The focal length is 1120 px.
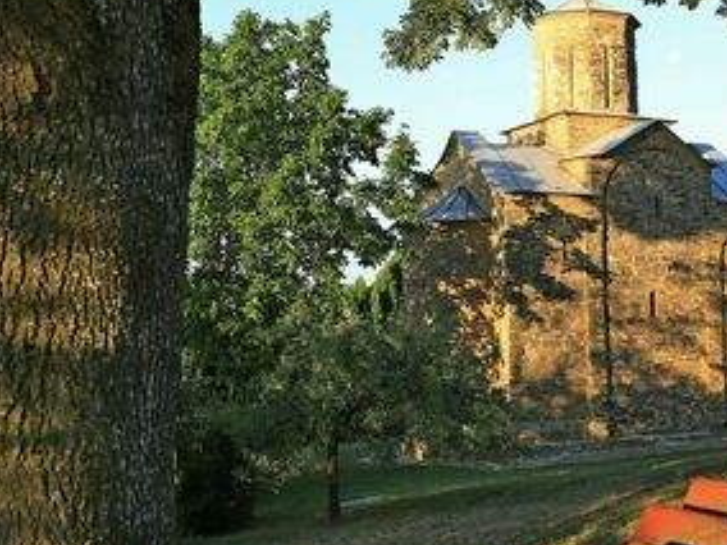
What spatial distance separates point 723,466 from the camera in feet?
47.6

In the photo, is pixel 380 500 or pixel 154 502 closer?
pixel 154 502

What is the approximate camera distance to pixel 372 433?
809 inches

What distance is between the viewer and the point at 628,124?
36062 mm

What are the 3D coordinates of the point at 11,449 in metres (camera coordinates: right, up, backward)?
(-0.81, -0.41, -2.69)

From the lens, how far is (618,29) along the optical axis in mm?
36818

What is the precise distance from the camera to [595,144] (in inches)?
1361

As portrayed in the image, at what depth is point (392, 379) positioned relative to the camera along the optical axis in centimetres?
2047

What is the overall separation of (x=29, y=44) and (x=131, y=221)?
0.49 metres

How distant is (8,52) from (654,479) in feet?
46.5

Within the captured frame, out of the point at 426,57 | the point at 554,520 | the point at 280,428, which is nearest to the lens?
the point at 426,57

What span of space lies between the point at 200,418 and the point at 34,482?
18425 mm

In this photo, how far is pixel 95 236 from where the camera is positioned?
109 inches

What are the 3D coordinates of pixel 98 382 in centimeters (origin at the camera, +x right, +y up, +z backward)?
(-63, -26, -276)

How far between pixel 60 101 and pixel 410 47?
730cm

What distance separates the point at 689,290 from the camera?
34451 mm

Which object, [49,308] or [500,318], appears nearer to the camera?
[49,308]

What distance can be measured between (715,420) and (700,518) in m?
34.1

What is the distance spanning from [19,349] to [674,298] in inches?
1309

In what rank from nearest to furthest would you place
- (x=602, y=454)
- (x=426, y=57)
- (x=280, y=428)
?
(x=426, y=57)
(x=280, y=428)
(x=602, y=454)

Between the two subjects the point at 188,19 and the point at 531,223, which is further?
the point at 531,223

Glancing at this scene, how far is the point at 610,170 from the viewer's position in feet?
110

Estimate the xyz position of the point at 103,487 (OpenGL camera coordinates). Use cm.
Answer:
(-62, -51, -276)
